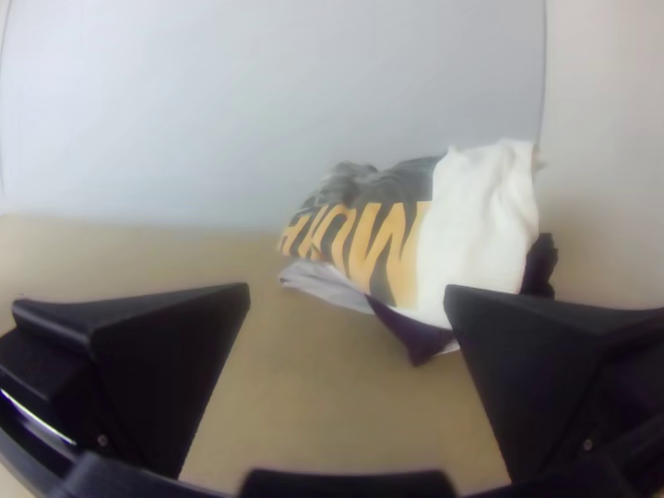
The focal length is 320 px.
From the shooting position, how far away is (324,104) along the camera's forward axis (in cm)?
63.3

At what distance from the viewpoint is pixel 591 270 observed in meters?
0.803

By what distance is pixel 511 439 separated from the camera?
6.4 cm

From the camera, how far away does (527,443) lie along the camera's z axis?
0.189ft

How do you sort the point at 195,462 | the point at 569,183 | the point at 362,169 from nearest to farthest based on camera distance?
1. the point at 195,462
2. the point at 362,169
3. the point at 569,183

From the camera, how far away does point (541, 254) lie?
0.811ft

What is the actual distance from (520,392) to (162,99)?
80.9cm

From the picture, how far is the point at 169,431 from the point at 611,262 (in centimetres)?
126.2

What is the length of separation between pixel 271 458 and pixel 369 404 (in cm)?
9.3

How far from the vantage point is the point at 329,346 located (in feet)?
1.008

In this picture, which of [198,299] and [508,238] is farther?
[508,238]

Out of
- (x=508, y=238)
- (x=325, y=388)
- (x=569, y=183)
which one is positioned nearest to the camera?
(x=508, y=238)

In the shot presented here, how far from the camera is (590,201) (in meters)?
0.693

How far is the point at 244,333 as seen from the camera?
314 millimetres

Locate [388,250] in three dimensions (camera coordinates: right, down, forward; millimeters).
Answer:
(50, 2, 279)

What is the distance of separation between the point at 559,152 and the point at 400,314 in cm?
69.6

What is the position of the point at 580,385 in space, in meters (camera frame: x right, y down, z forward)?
(0.046, 0.028, 0.043)

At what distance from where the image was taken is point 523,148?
0.832 feet

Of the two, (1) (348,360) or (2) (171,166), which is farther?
(2) (171,166)

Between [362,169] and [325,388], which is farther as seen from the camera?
[362,169]

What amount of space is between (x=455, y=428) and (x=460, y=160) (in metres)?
0.236

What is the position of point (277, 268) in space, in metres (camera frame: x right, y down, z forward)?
(-0.078, 0.029, 0.447)

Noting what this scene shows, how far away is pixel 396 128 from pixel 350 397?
580mm
